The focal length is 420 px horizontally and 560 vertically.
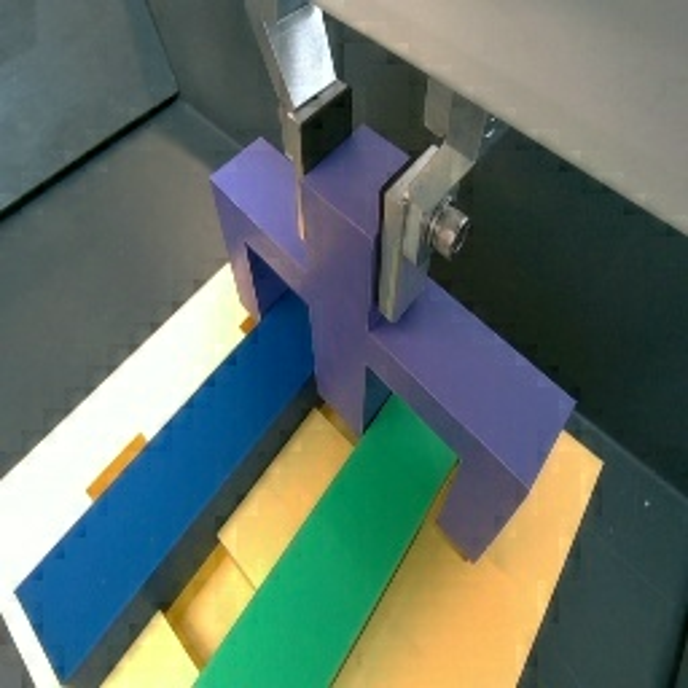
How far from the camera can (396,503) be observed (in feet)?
0.58

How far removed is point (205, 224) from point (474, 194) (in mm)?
226

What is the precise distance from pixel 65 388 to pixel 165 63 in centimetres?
28.9

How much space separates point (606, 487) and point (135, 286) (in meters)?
0.36

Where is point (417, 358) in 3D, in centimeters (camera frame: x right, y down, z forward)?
(2.8, 0.4, 14.3)

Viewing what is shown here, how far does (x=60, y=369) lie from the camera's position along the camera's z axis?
30.2 cm

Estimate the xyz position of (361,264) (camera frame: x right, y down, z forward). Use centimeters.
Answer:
(0.8, -1.8, 13.0)

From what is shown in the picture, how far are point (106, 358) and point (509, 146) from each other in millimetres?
297

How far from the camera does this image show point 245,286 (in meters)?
0.22

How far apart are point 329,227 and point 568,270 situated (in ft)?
0.64

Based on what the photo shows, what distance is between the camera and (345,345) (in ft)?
0.55

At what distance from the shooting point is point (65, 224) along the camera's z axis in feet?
1.21

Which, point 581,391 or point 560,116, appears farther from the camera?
point 581,391

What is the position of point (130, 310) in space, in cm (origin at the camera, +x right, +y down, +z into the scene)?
(-16.1, -1.9, 32.6)

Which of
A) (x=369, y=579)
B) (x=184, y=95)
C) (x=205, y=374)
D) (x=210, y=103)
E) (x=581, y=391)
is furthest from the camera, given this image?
(x=184, y=95)

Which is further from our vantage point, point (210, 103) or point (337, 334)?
point (210, 103)

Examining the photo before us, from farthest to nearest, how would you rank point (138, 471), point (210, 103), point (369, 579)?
point (210, 103)
point (138, 471)
point (369, 579)

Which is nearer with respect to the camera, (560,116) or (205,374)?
(560,116)

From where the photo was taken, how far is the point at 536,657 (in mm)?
226

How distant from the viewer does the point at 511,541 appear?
20.1 centimetres

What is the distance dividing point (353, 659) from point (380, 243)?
0.14 metres

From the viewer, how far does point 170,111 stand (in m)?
0.44

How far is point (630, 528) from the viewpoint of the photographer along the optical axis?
0.843 feet
